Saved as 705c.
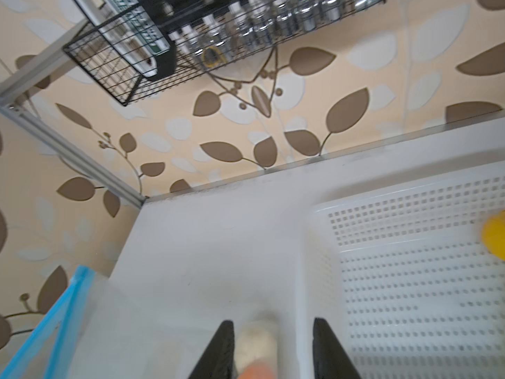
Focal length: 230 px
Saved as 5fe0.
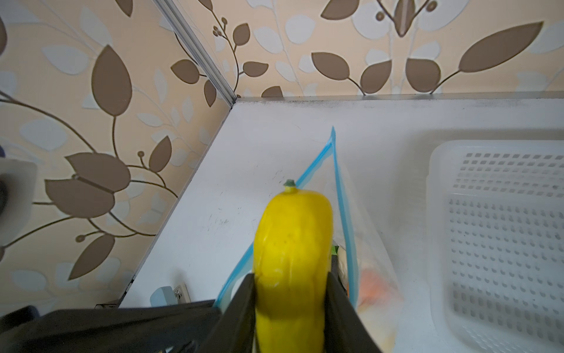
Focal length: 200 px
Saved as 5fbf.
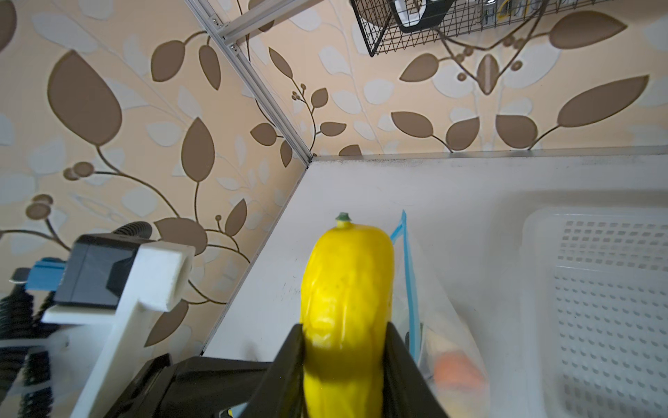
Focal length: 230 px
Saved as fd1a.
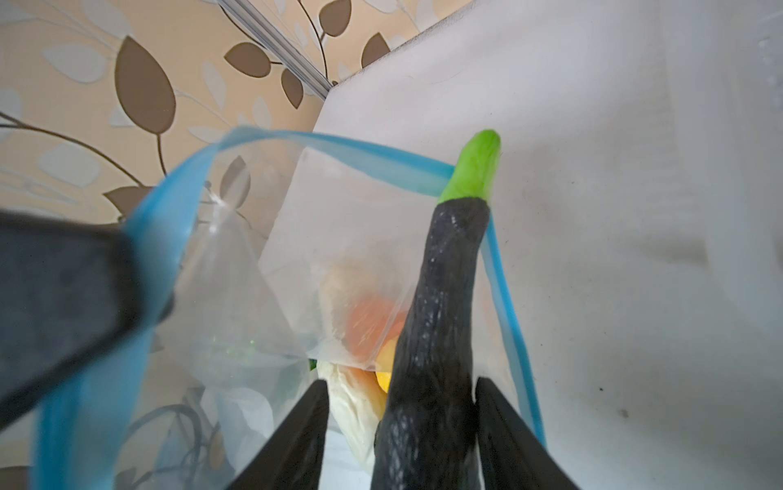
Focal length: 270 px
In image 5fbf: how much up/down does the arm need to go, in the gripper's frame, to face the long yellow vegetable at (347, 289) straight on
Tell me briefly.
0.028 m up in the tool frame.

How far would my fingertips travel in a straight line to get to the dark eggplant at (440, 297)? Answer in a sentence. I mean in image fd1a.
That's about 0.037 m.

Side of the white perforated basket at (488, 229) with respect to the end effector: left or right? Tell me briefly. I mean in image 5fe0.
Right, no doubt.

